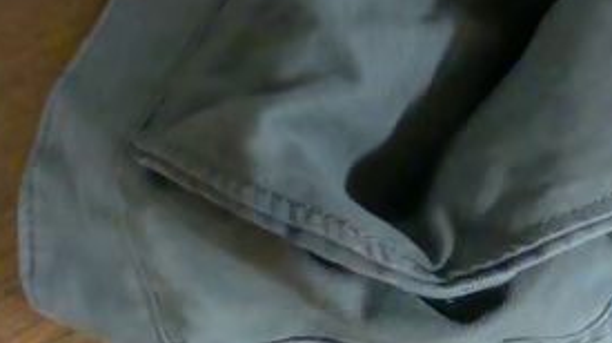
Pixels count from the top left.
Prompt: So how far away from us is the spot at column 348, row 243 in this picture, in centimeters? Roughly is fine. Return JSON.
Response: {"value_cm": 13}

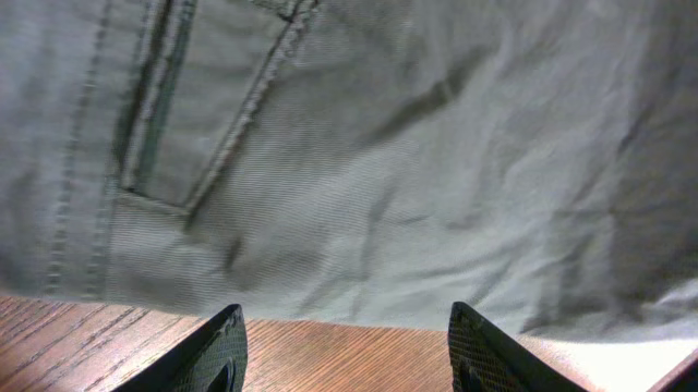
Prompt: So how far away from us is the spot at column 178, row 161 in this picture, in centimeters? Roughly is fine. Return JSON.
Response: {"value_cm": 11}

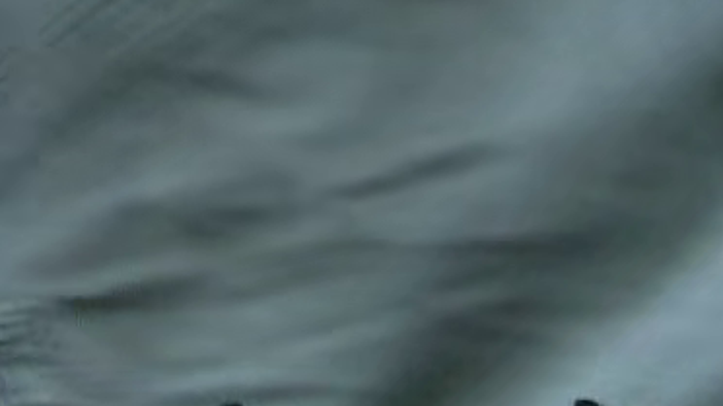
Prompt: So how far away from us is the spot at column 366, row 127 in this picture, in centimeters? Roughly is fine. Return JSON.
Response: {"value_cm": 16}

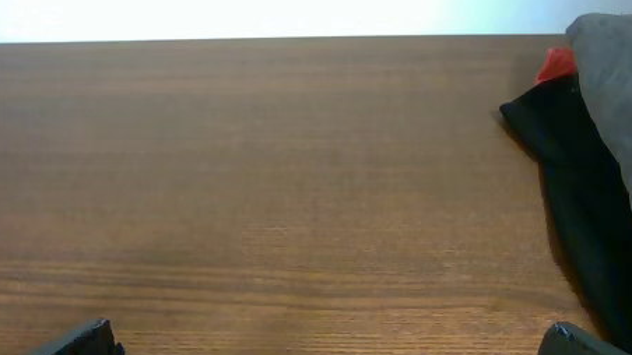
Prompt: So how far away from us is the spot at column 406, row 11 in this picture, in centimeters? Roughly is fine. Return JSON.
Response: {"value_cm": 57}

